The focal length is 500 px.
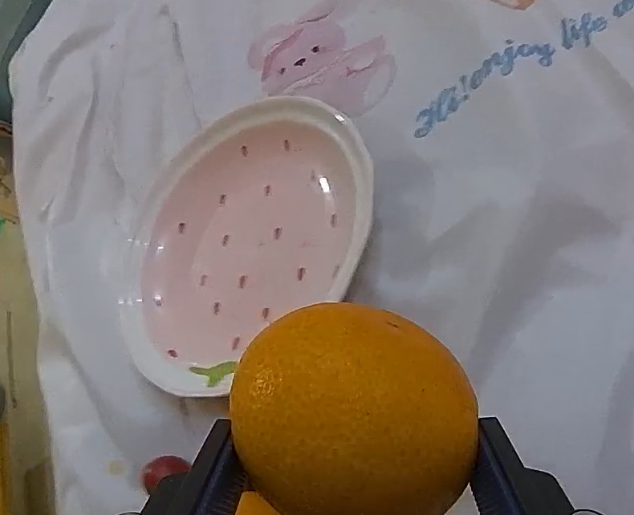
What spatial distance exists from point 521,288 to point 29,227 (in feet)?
1.65

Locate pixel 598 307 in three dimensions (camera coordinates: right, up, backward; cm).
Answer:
(11.5, -1.9, -17.8)

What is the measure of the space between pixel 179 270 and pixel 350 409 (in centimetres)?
27.0

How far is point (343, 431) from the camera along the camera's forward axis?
0.303ft

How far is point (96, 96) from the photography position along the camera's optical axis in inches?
20.08

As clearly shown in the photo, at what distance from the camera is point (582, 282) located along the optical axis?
18.7cm

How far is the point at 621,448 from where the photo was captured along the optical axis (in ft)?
0.48

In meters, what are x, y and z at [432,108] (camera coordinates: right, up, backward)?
(0.063, 0.084, -0.263)

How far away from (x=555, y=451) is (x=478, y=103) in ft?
0.57

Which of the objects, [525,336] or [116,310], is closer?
[525,336]

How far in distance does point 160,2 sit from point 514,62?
0.47 meters

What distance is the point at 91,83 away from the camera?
0.52m

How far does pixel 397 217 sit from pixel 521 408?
118 millimetres

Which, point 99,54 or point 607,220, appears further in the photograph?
point 99,54

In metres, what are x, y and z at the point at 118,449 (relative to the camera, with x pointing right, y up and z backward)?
(-0.137, -0.126, -0.298)

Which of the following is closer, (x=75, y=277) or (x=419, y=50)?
(x=419, y=50)

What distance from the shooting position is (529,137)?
0.709ft

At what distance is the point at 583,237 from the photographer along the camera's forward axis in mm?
194

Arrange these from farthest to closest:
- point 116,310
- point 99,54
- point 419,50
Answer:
1. point 99,54
2. point 116,310
3. point 419,50

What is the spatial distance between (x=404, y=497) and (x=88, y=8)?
721mm

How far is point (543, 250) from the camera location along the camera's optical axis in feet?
0.65

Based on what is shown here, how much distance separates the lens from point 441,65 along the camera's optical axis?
10.53 inches

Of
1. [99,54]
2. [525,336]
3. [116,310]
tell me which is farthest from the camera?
[99,54]
